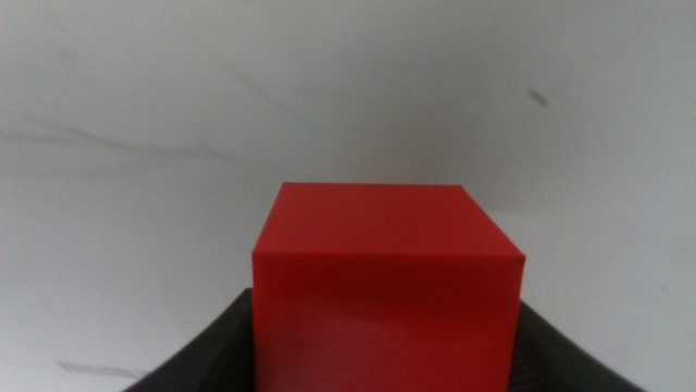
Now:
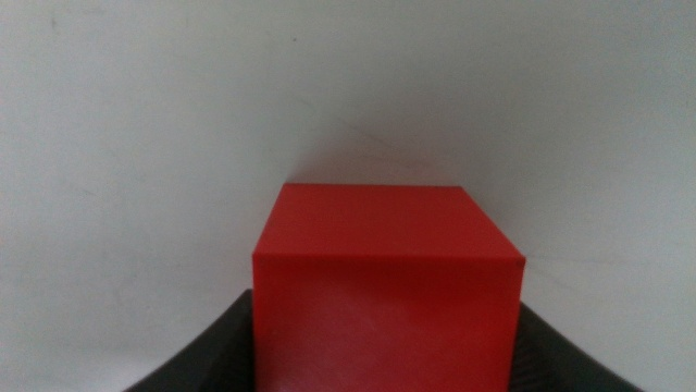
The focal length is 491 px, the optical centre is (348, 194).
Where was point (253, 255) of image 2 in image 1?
on the gripper
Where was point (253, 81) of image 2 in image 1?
out of view
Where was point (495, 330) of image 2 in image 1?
on the gripper
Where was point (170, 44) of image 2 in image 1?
out of view
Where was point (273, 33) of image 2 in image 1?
out of view
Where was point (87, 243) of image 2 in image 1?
out of view
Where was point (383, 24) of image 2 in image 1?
out of view
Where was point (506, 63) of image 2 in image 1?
out of view
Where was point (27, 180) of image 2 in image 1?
out of view
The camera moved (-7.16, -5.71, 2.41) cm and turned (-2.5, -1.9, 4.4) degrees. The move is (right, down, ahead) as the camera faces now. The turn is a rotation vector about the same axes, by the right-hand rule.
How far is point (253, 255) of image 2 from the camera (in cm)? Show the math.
Same point in image 1: it moves with the camera, so can't triangulate
Estimated depth ≈ 9.4 cm
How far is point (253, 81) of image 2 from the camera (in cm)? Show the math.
Same point in image 1: out of view, so can't triangulate
Estimated depth ≈ 13.2 cm
